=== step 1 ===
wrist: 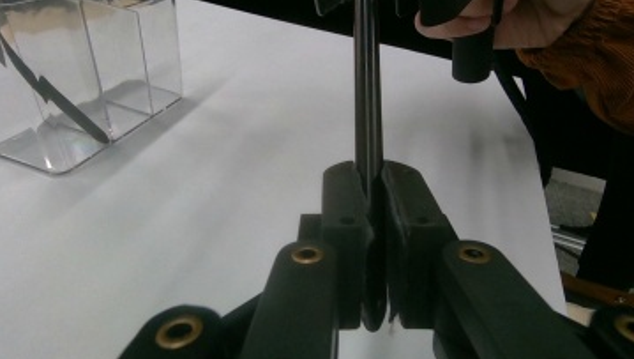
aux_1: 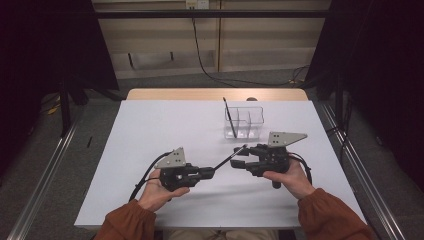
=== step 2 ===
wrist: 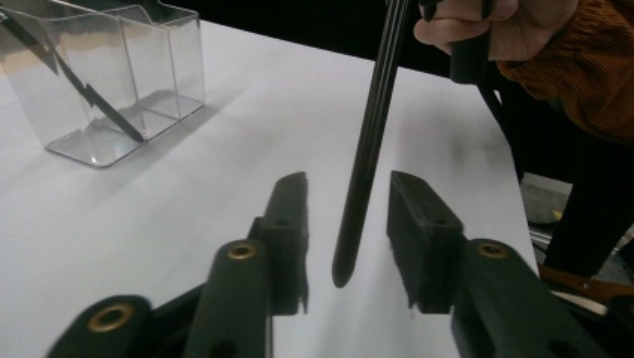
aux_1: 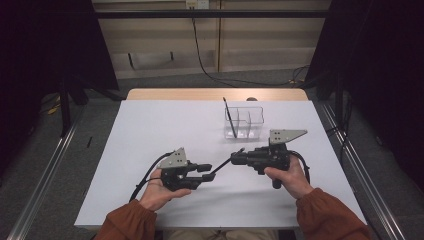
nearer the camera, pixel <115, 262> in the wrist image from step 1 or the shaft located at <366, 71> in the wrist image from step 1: The shaft located at <366, 71> in the wrist image from step 1.
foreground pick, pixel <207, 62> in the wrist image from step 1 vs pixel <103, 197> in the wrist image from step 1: Pixel <103, 197> in the wrist image from step 1.
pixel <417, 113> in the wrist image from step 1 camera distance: 35.9 centimetres.
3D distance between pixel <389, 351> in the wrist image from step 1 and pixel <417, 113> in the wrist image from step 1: 24.0 centimetres.
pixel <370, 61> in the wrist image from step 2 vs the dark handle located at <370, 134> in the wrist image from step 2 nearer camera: The dark handle located at <370, 134> in the wrist image from step 2.
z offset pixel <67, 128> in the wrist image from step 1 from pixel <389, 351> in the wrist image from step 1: 5.5 centimetres.
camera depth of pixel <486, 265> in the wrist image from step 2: 6.5 centimetres.
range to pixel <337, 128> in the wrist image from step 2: 32.0 centimetres.
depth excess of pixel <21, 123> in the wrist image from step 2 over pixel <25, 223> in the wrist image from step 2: 7.3 centimetres.
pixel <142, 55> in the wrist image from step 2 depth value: 22.8 centimetres.
